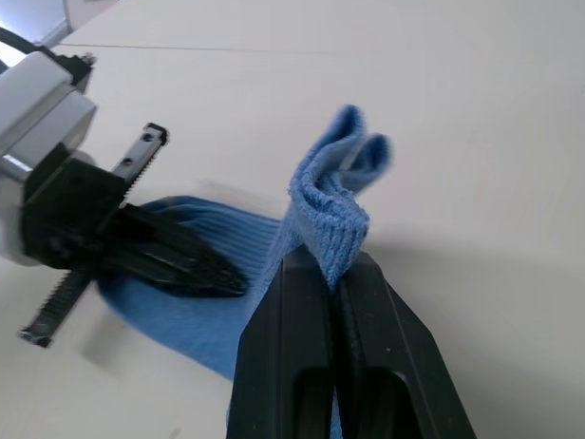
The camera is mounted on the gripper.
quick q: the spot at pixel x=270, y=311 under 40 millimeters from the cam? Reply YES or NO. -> NO
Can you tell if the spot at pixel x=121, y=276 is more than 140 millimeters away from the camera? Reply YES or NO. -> YES
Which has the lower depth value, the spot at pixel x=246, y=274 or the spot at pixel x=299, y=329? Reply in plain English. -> The spot at pixel x=299, y=329 is nearer the lens.
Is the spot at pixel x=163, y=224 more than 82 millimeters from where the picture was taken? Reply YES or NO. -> YES
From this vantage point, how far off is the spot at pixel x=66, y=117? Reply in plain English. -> Roughly 124 millimeters from the viewpoint.
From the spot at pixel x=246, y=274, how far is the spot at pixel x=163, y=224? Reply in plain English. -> The distance is about 47 millimeters.
